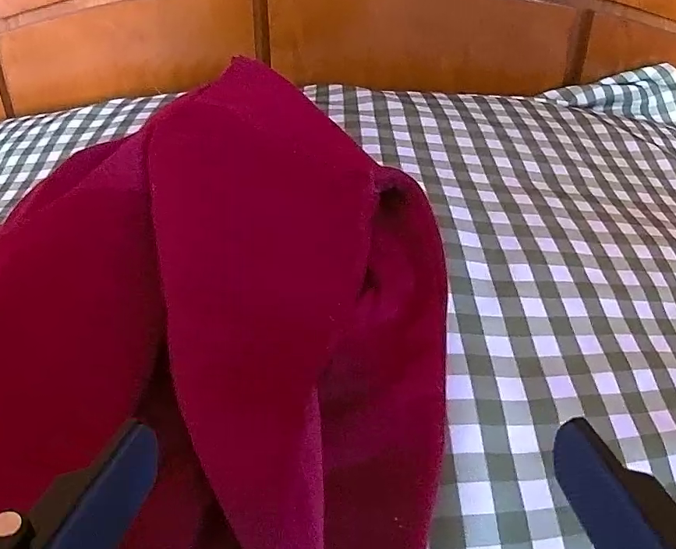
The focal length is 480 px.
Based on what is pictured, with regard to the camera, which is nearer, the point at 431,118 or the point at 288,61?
the point at 431,118

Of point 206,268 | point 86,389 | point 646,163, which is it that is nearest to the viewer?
point 86,389

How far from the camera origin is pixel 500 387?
0.194 m

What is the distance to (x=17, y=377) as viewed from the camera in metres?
0.149

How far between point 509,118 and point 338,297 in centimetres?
30.4

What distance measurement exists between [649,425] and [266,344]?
6.78 inches

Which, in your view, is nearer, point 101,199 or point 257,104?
point 101,199

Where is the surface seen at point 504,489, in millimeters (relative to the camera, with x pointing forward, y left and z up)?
(157, -61, -79)

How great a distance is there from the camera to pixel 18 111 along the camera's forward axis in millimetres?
504

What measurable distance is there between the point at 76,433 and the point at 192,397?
5.0 cm

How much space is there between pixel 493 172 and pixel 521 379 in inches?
7.36

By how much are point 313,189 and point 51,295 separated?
0.126m

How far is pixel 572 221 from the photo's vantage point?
0.955 ft

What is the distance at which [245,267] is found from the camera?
7.27 inches

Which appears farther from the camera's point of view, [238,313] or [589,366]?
[589,366]

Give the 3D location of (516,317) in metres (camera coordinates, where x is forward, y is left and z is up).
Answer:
(0.228, -0.089, -0.021)

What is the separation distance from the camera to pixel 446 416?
18.1cm

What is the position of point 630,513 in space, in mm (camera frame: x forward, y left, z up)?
(66, -52, -42)

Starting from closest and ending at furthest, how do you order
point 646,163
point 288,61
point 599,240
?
point 599,240, point 646,163, point 288,61

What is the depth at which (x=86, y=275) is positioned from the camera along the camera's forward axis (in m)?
0.177

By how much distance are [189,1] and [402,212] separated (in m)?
0.378

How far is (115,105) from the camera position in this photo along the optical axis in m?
0.426

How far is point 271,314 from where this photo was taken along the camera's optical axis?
0.572 ft
